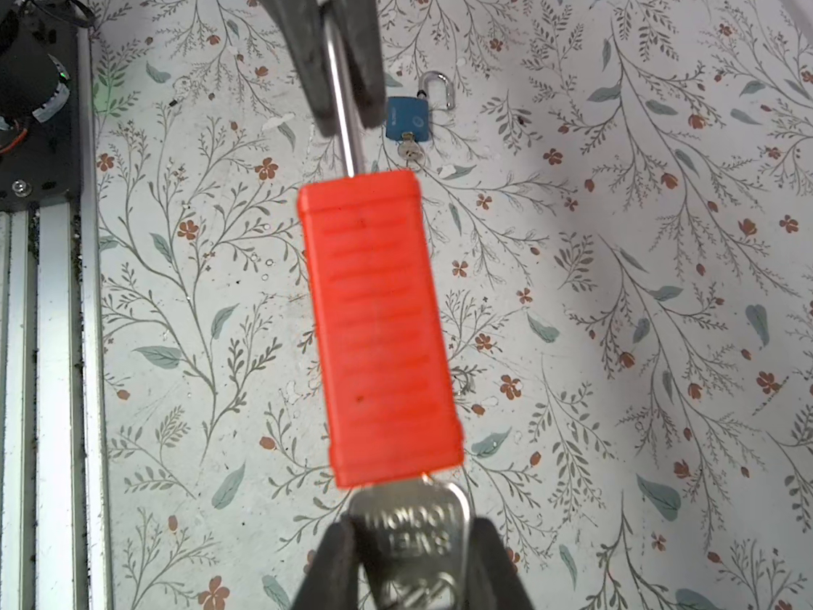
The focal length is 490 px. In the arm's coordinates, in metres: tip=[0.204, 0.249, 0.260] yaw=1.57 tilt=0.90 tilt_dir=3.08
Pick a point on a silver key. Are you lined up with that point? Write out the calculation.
Silver key: pixel (411, 547)
Spot straight below the gripper: (407, 546)
Gap right in the image ≈ 0.000 m
Gap up in the image ≈ 0.000 m
Image right, in the arm's axes = (cos(yaw), sin(yaw)) = (cos(1.57), sin(1.57)) = (0.001, 1.000)
Image up, in the arm's axes = (-sin(yaw), cos(yaw)) = (-1.000, 0.001)
Move = gap right * image right + gap up * image up = 0.000 * (0.001, 1.000) + 0.000 * (-1.000, 0.001) = (0.000, 0.000) m
Goal = tip + move = (0.204, 0.249) + (0.000, 0.000) = (0.204, 0.249) m
Length of the move = sqrt(0.000^2 + 0.000^2) = 0.000 m
Lined up (within 0.02 m)? 0.000 < 0.02, so yes
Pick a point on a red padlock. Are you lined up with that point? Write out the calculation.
Red padlock: pixel (376, 330)
Spot straight below the gripper: (407, 546)
Gap right in the image ≈ -0.007 m
Gap up in the image ≈ 0.030 m
Image right, in the arm's axes = (cos(yaw), sin(yaw)) = (cos(1.57), sin(1.57)) = (0.001, 1.000)
Image up, in the arm's axes = (-sin(yaw), cos(yaw)) = (-1.000, 0.001)
Move = gap right * image right + gap up * image up = -0.007 * (0.001, 1.000) + 0.030 * (-1.000, 0.001) = (-0.030, -0.007) m
Goal = tip + move = (0.204, 0.249) + (-0.030, -0.007) = (0.174, 0.242) m
Length of the move = sqrt((-0.030)^2 + (-0.007)^2) = 0.031 m
Lined up (within 0.02 m)? 0.031 >= 0.02, so no
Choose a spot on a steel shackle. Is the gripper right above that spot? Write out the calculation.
Steel shackle: pixel (340, 95)
Spot straight below the gripper: (407, 546)
Gap right in the image ≈ -0.015 m
Gap up in the image ≈ 0.073 m
Image right, in the arm's axes = (cos(yaw), sin(yaw)) = (cos(1.57), sin(1.57)) = (0.001, 1.000)
Image up, in the arm's axes = (-sin(yaw), cos(yaw)) = (-1.000, 0.001)
Move = gap right * image right + gap up * image up = -0.015 * (0.001, 1.000) + 0.073 * (-1.000, 0.001) = (-0.073, -0.015) m
Goal = tip + move = (0.204, 0.249) + (-0.073, -0.015) = (0.131, 0.234) m
Length of the move = sqrt((-0.073)^2 + (-0.015)^2) = 0.075 m
Lined up (within 0.02 m)? 0.075 >= 0.02, so no
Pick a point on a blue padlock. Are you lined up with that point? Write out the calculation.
Blue padlock: pixel (407, 119)
Spot straight below the gripper: (407, 546)
Gap right in the image ≈ 0.019 m
Gap up in the image ≈ 0.290 m
Image right, in the arm's axes = (cos(yaw), sin(yaw)) = (cos(1.57), sin(1.57)) = (0.001, 1.000)
Image up, in the arm's axes = (-sin(yaw), cos(yaw)) = (-1.000, 0.001)
Move = gap right * image right + gap up * image up = 0.019 * (0.001, 1.000) + 0.290 * (-1.000, 0.001) = (-0.290, 0.019) m
Goal = tip + move = (0.204, 0.249) + (-0.290, 0.019) = (-0.086, 0.268) m
Length of the move = sqrt((-0.290)^2 + 0.019^2) = 0.291 m
Lined up (within 0.02 m)? 0.291 >= 0.02, so no
